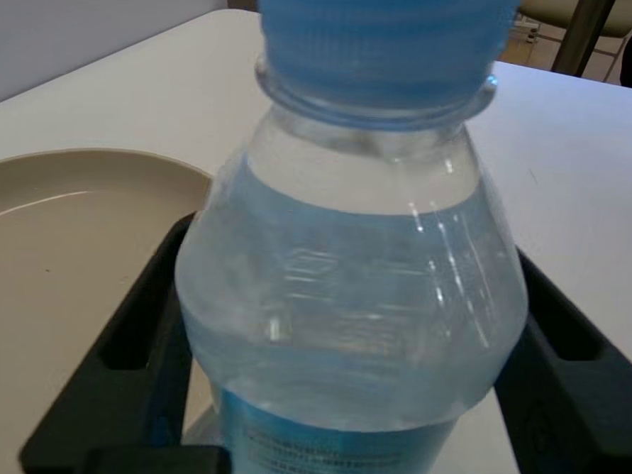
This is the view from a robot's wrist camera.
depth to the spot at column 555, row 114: 0.415 metres
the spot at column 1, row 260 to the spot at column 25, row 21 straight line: 0.264 metres
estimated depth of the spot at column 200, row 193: 0.263 metres
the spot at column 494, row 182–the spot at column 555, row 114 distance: 0.144 metres
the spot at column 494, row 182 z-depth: 0.326 metres
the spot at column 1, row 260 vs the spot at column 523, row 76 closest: the spot at column 1, row 260
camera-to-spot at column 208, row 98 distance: 0.412 metres
